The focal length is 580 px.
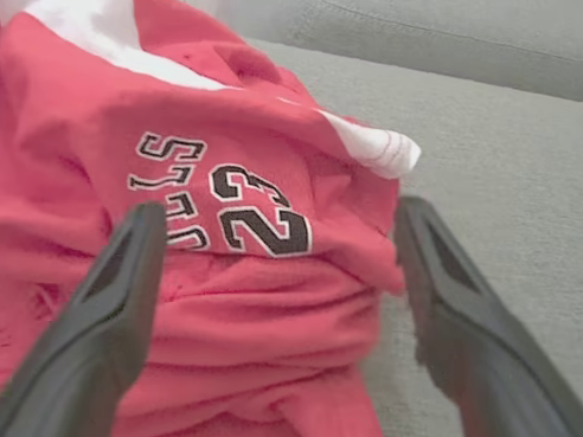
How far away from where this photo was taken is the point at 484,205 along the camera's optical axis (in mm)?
322

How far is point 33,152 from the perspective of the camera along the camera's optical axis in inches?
6.61

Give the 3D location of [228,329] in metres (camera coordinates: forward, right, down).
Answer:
(0.174, -0.019, 0.033)

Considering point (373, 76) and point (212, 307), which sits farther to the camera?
point (373, 76)

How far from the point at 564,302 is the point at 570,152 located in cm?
15.2

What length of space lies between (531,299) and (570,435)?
0.760ft

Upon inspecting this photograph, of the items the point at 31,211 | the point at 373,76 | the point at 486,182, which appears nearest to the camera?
the point at 31,211

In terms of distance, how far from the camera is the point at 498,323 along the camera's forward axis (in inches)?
3.06

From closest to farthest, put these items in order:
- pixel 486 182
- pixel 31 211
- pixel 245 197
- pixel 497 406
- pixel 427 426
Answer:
1. pixel 497 406
2. pixel 31 211
3. pixel 245 197
4. pixel 427 426
5. pixel 486 182

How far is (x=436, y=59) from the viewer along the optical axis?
0.624 m

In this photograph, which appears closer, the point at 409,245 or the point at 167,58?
the point at 409,245

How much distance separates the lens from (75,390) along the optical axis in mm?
69

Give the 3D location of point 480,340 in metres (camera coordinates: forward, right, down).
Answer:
(0.077, 0.024, 0.016)

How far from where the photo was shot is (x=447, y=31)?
0.617 m

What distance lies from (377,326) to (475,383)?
138 millimetres

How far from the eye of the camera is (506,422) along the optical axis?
6.8cm

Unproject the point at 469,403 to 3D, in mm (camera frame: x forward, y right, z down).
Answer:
(78, 23, 24)

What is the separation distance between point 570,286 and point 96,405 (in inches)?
10.76

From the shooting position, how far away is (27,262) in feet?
0.533

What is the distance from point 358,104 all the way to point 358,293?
202 mm

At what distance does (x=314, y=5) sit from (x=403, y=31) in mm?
99

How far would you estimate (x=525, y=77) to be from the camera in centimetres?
64.5

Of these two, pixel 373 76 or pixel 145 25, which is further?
pixel 373 76
